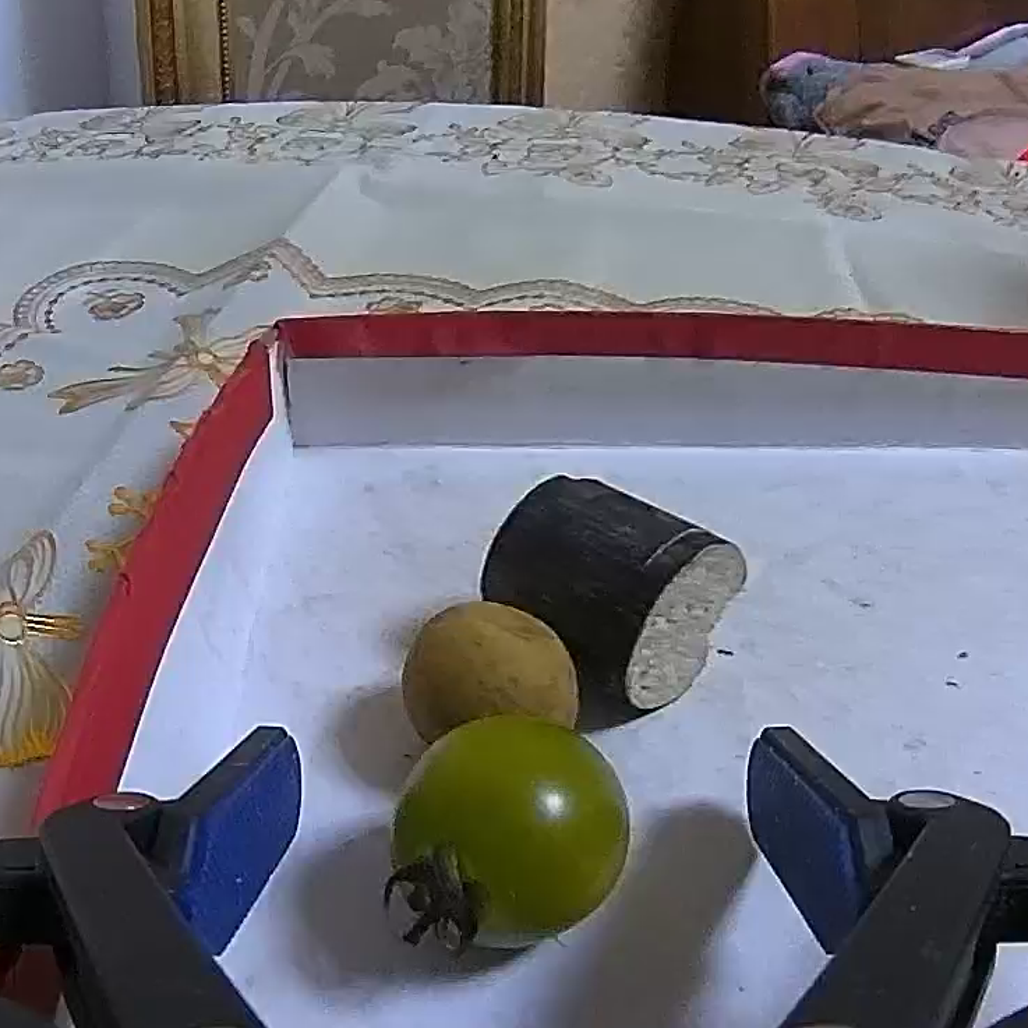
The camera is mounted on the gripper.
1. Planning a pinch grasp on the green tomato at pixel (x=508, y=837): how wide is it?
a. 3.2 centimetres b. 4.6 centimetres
a.
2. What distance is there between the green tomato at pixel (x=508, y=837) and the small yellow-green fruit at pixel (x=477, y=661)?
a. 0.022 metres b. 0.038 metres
b.
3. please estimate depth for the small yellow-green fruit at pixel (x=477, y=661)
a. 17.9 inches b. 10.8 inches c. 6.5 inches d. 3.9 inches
c.
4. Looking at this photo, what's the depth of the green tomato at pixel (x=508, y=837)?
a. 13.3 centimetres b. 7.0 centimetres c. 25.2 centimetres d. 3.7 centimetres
a.
